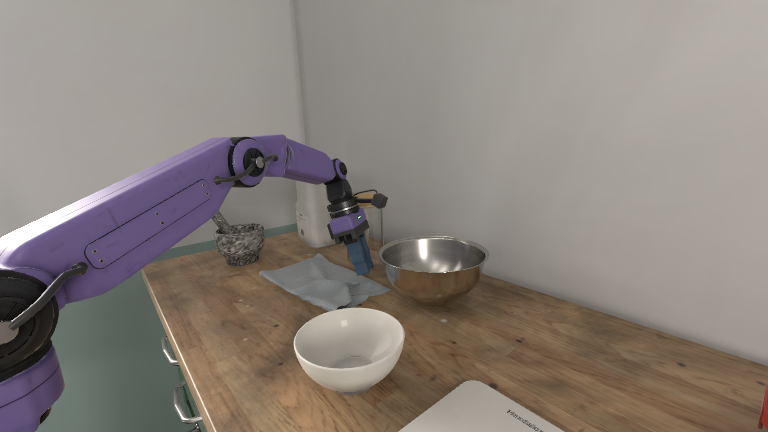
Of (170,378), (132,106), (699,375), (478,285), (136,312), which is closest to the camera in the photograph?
(699,375)

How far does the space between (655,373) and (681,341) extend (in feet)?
0.387

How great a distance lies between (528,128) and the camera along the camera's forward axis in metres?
0.691

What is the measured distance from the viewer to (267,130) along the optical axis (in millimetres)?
1298

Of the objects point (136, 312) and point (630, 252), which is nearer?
point (630, 252)

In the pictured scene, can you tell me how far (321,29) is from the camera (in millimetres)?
1181

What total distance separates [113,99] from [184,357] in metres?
0.855

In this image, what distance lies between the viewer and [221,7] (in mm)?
1140

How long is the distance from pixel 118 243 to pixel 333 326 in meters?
0.308

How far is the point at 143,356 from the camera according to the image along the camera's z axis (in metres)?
1.149

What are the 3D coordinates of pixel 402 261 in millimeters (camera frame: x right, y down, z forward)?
(42, 103, 784)

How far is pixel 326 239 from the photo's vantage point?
3.492 ft

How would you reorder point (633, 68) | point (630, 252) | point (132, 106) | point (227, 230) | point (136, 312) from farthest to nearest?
point (136, 312), point (132, 106), point (227, 230), point (630, 252), point (633, 68)

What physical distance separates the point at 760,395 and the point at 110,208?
0.764 metres

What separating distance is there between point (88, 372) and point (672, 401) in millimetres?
1430

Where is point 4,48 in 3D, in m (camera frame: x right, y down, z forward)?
(-0.933, -0.412, 0.854)

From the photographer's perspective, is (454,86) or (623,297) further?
(454,86)

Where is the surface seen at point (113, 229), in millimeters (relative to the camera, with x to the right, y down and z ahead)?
(-250, 13, 321)

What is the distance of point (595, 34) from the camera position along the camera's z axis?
0.577 m

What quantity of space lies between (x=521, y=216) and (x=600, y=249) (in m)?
0.159

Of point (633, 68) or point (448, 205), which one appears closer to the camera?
point (633, 68)

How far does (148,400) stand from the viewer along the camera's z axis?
117.9cm

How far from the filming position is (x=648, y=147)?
54.8 centimetres
